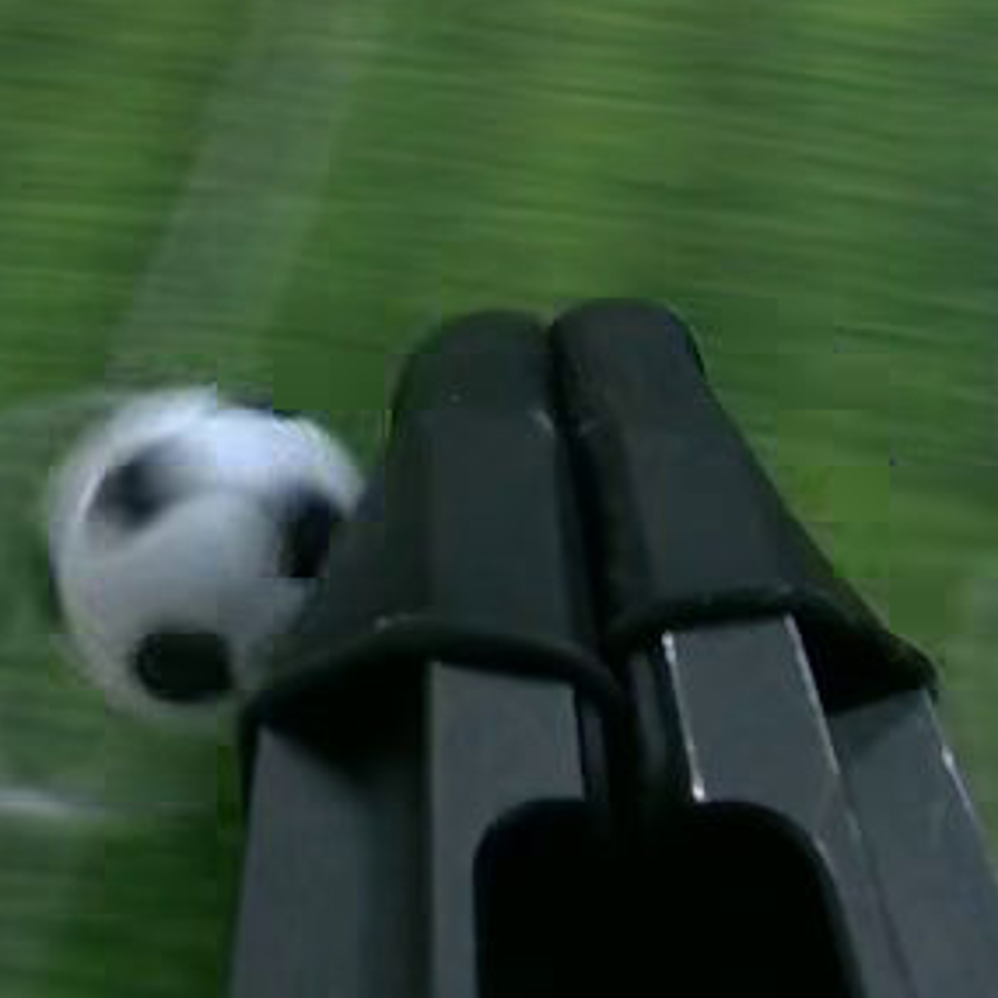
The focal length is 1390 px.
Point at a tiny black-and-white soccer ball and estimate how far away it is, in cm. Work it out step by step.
Position in the image: (194, 544)
Edges: (96, 684), (248, 408)
Span in pixels = √((248 − 96)² + (684 − 408)²) = 315 px
Physical span ≈ 2.3 cm
Depth = focal length × physical span / span in pixels = 1390 × 2.3 / 315 = 10.1 cm
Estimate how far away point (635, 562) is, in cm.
7.0
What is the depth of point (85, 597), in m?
0.10
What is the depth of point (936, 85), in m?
0.13
